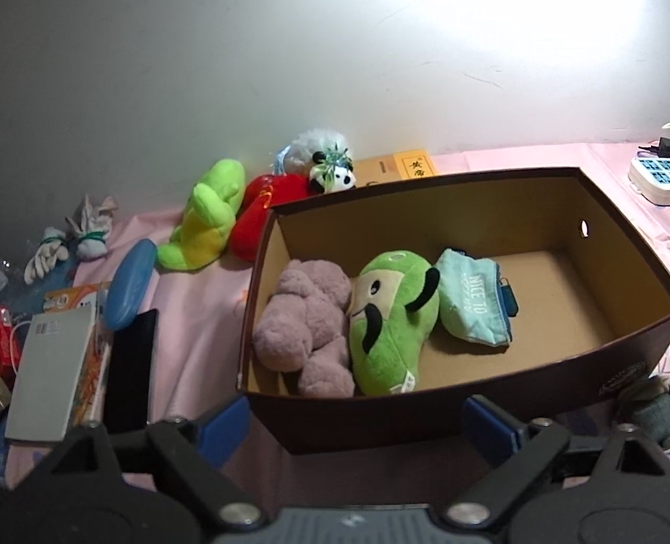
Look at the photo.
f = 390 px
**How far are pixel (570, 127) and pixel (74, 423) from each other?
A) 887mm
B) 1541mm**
A

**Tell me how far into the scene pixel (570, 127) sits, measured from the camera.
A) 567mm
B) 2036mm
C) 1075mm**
A

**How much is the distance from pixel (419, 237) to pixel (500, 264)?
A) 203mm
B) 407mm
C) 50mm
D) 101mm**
D

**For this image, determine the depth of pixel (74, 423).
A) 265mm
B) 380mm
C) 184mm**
B

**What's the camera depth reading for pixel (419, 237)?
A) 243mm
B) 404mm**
B

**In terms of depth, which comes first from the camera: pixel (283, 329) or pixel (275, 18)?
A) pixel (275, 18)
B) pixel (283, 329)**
B

